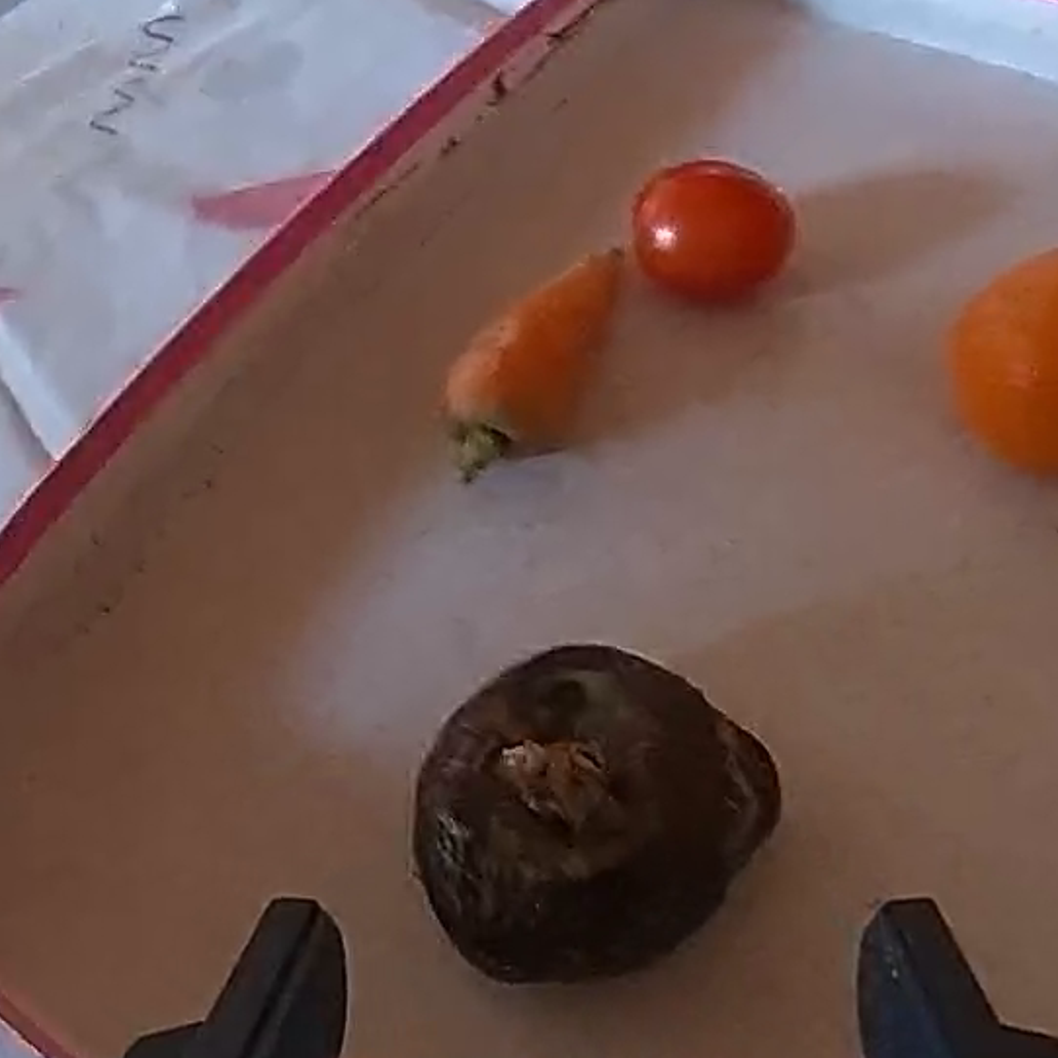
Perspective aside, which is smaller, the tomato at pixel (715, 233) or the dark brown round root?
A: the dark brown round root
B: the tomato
B
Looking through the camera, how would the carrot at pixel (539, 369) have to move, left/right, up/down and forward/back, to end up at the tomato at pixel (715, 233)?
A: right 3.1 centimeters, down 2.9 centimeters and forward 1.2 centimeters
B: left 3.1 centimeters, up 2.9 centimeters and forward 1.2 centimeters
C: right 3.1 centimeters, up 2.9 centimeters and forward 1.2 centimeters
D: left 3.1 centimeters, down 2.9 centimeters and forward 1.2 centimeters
C
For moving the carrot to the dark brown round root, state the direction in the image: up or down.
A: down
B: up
A
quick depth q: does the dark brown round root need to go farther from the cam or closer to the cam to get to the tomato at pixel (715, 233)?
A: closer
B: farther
B
